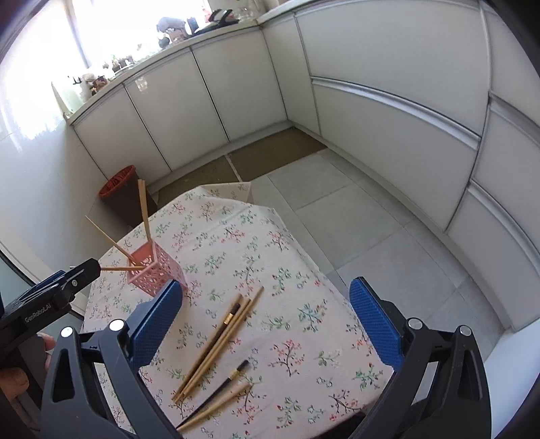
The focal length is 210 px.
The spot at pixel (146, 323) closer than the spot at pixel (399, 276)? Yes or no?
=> Yes.
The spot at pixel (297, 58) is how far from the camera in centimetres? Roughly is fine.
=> 72cm.
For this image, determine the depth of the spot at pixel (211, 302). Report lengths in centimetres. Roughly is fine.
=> 35cm.
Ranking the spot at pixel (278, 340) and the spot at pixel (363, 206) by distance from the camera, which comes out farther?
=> The spot at pixel (363, 206).
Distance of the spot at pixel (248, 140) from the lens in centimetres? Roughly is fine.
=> 126cm.
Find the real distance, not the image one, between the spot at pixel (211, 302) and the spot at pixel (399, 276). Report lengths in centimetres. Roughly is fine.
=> 53cm.
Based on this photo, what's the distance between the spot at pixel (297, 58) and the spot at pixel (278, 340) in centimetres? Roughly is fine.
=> 103cm.
